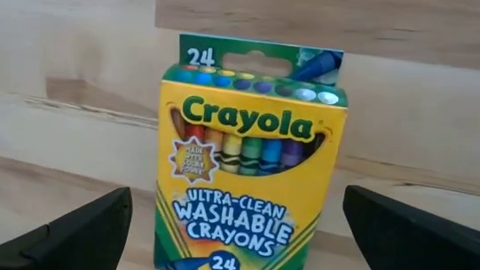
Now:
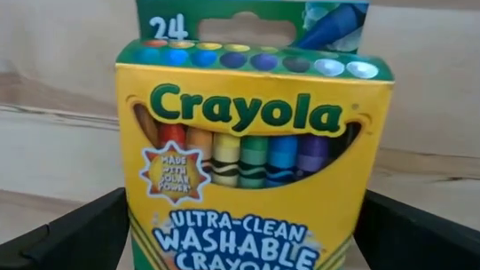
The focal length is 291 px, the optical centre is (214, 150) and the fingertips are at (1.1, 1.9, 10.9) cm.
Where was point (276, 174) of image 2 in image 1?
[266, 166]
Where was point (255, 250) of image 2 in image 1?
[247, 224]
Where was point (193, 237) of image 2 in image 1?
[202, 210]
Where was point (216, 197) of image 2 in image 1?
[221, 180]
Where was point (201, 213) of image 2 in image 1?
[210, 191]
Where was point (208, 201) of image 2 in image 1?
[215, 182]
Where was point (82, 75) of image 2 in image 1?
[134, 85]
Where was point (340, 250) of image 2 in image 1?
[310, 227]
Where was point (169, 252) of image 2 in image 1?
[183, 221]
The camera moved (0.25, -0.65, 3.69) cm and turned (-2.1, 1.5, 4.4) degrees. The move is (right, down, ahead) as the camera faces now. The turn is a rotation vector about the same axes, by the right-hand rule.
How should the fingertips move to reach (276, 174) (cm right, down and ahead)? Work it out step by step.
In image 1: (266, 166)
Lens distortion: small
Corrected for the turn = (266, 166) rotated by (2.1, -1.5, -4.4) degrees = (259, 152)
Disparity in y = 152 - 174 = -22 px
Pixels from centre = 152 - 150 = 2 px
Depth = (focal length · move down - pixels from centre · move ahead) / disparity = (291 · (-0.65) - 2 · 3.69) / (-22) = (-189.15 - 7.38) / (-22) = -196.53 / (-22) = 8.9 cm
Right of the camera = (x - centre x) · depth / focal length = (276 - 214) · 8.9 / 291 = 1.9 cm
Down from the camera = (y - centre y) · depth / focal length = (174 - 150) · 8.9 / 291 = 0.7 cm
From the fingertips = (right, down, depth) - fingertips = (1.9, 0.7, 8.9) - (1.1, 1.9, 10.9) = (0.8, -1.2, -2.0) cm
Between the fingers? maybe
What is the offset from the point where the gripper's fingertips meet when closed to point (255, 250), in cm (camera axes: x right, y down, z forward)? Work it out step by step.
In image 1: (247, 224)
Lens distortion: small
Corrected for the turn = (247, 224) rotated by (2.1, -1.5, -4.4) degrees = (244, 210)
Disparity in y = 210 - 250 = -40 px
Pixels from centre = 210 - 150 = 60 px
Depth = (focal length · move down - pixels from centre · move ahead) / disparity = (291 · (-0.65) - 60 · 3.69) / (-40) = (-189.15 - 221.4) / (-40) = -410.55 / (-40) = 10.3 cm
Right of the camera = (x - centre x) · depth / focal length = (255 - 214) · 10.3 / 291 = 1.5 cm
Down from the camera = (y - centre y) · depth / focal length = (250 - 150) · 10.3 / 291 = 3.5 cm
From the fingertips = (right, down, depth) - fingertips = (1.5, 3.5, 10.3) - (1.1, 1.9, 10.9) = (0.4, 1.6, -0.6) cm
Between the fingers? maybe
